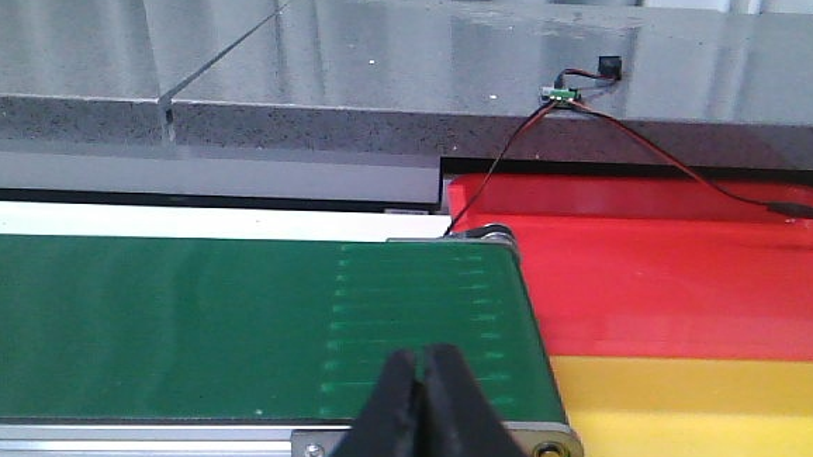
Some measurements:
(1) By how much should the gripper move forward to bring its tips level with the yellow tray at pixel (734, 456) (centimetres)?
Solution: 19.0 centimeters
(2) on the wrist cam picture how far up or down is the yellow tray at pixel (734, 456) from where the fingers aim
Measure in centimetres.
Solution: 16.8 centimeters down
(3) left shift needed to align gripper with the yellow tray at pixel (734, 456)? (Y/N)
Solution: N
